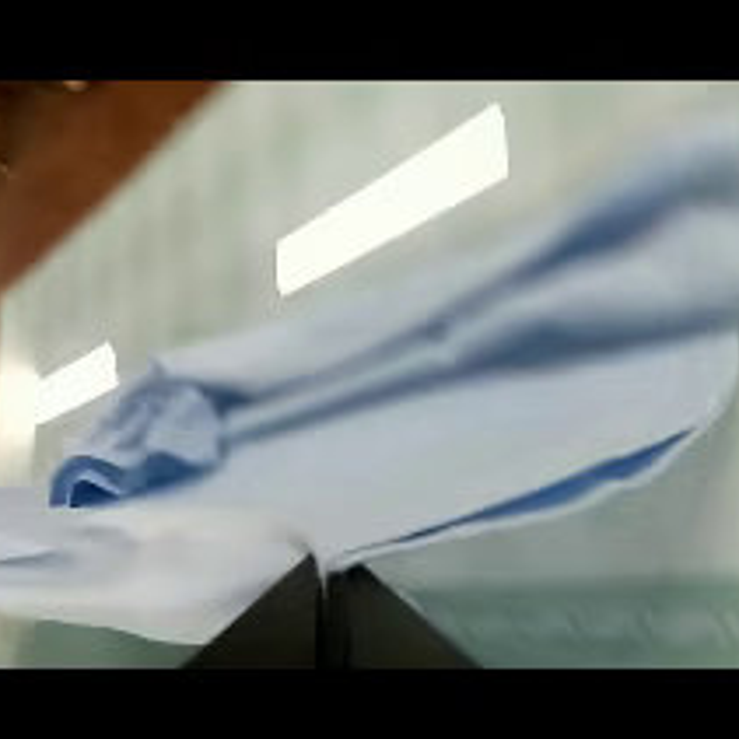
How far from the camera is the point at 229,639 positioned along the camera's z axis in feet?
0.454

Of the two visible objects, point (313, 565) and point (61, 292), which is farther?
point (61, 292)

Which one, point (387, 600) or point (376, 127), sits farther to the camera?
point (376, 127)

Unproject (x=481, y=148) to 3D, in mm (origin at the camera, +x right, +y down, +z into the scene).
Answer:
(58, -115, 434)

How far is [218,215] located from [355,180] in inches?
5.69

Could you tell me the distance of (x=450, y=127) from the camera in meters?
0.455

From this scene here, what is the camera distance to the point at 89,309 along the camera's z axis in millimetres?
746

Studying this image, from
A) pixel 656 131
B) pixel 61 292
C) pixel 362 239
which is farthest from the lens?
pixel 61 292

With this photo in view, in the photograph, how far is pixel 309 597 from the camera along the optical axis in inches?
6.38

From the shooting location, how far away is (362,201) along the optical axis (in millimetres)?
493

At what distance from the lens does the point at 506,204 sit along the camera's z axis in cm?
41.4

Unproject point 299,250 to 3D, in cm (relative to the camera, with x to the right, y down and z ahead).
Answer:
(-4.6, -7.8, 53.0)

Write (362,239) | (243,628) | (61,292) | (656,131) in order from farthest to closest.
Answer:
(61,292) → (362,239) → (656,131) → (243,628)

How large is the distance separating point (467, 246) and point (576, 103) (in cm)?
8.3

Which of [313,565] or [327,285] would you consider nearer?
[313,565]

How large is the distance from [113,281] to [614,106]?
0.482 m

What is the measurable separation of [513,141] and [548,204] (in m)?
0.047

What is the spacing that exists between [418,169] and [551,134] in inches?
3.39

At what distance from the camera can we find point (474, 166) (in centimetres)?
43.4

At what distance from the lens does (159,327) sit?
0.645 m

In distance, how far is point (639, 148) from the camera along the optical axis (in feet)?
1.203

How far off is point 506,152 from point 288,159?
17.7cm

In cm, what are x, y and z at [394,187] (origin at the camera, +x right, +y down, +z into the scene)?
(1.4, -10.6, 47.6)
